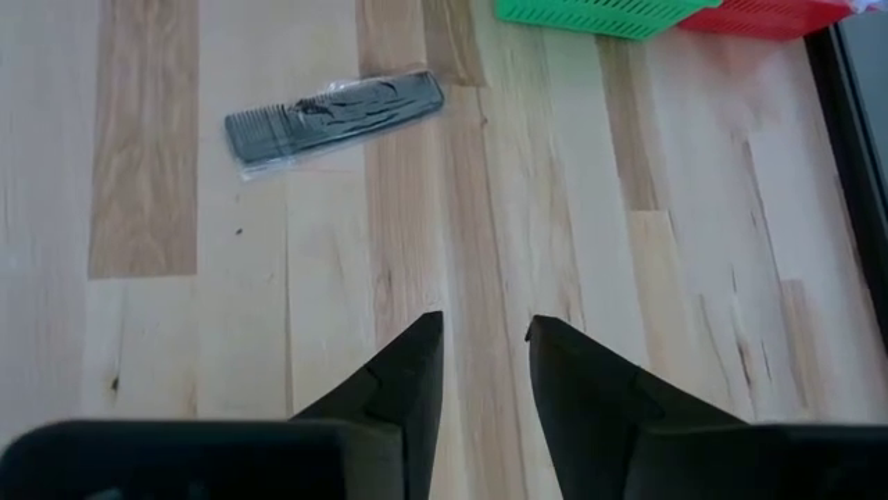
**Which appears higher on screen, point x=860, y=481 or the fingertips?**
The fingertips

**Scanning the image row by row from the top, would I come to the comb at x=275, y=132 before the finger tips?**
Yes

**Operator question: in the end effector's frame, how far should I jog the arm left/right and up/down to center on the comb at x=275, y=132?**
Left by 10.5 cm, up by 3.0 cm

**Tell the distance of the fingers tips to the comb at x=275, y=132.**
Approx. 19.3 cm

